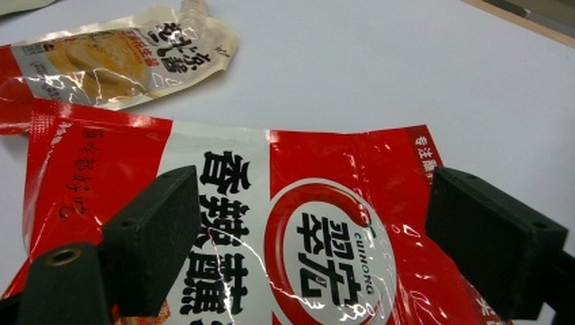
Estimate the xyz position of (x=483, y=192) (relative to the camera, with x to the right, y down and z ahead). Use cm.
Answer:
(5.1, 0.8, 7.6)

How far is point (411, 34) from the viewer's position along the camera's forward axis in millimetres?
284

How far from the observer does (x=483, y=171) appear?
7.53 inches

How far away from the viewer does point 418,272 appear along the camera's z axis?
0.14m

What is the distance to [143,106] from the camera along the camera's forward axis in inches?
7.27

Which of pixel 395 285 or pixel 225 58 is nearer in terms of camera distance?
pixel 395 285

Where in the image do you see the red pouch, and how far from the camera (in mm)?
(312, 203), 158 mm

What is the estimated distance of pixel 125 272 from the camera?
0.06m

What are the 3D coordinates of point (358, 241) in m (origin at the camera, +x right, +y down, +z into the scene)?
(0.036, 0.040, 0.147)

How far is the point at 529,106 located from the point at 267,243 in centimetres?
24.6

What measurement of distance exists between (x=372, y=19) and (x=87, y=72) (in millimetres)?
252

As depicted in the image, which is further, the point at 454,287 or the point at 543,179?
the point at 543,179

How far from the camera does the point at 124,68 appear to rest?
0.600ft

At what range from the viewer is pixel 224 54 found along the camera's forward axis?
0.695 ft

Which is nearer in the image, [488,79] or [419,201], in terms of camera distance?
[419,201]

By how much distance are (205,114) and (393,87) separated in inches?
5.73

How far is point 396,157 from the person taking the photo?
0.18 m

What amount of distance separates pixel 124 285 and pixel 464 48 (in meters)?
0.33
